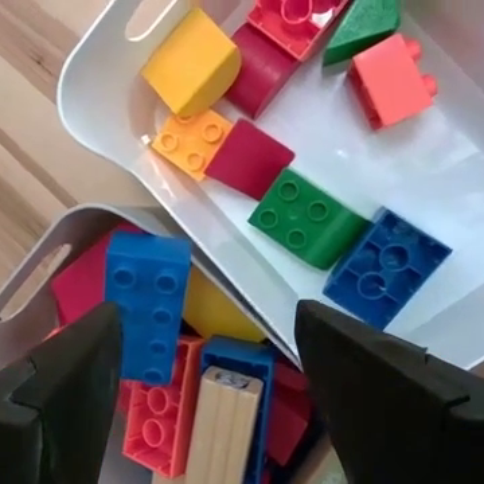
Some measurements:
[request] A person faces the camera. To push the wooden block at (230, 390) toward the blue brick at (382, 270), which way should they slide it, their right or left?
[reply] left
[request] Which way, left or right in the image, would the blue brick at (382, 270) be shoved if the long plain blue block at (242, 356) were pushed straight into it?
[reply] right
